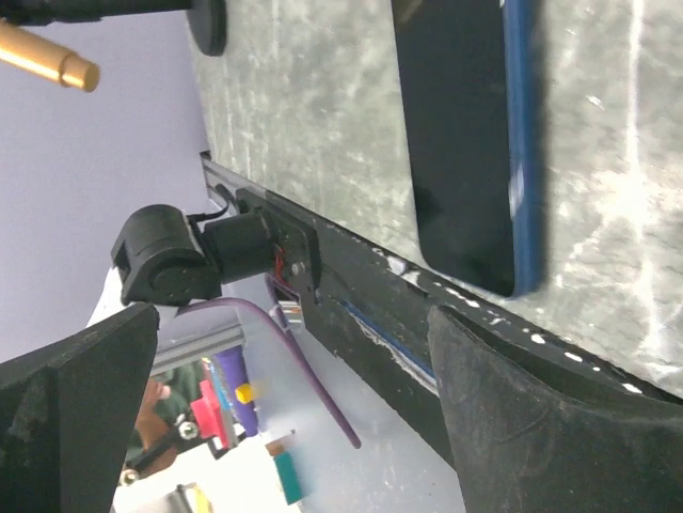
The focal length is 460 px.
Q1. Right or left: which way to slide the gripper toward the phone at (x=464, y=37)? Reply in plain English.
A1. Right, no doubt.

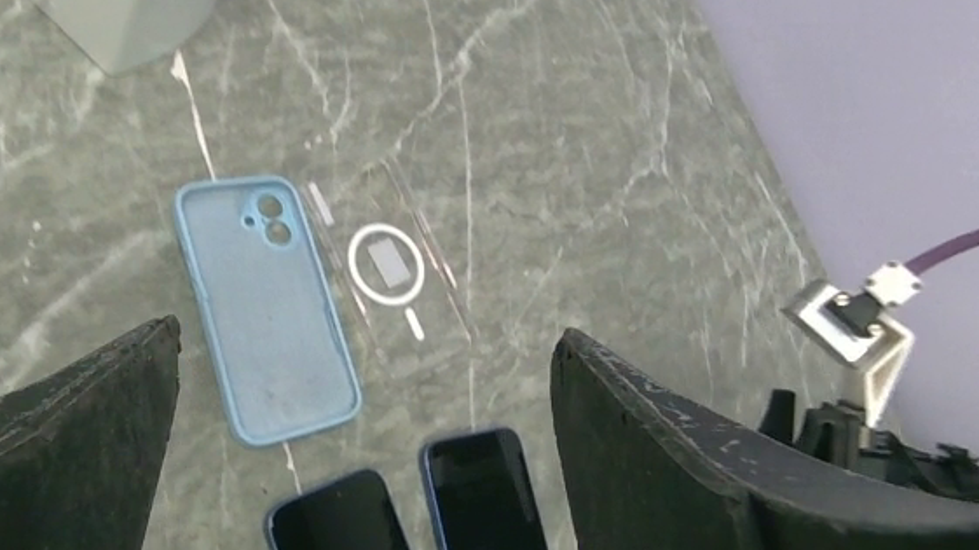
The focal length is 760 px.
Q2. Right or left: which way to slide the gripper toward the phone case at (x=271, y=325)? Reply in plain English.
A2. Left, no doubt.

